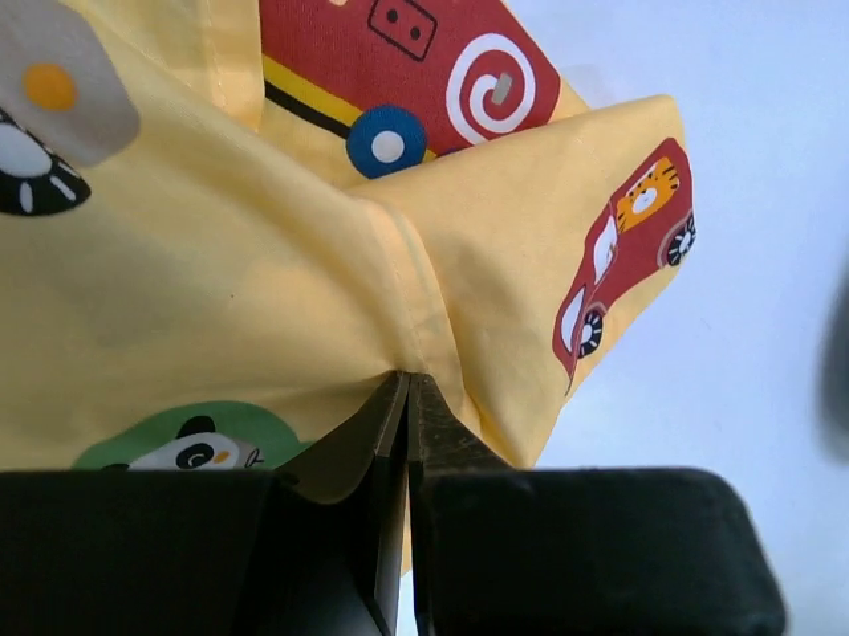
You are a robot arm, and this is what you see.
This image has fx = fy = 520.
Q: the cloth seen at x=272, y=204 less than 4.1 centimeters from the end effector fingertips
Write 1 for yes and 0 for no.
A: 0
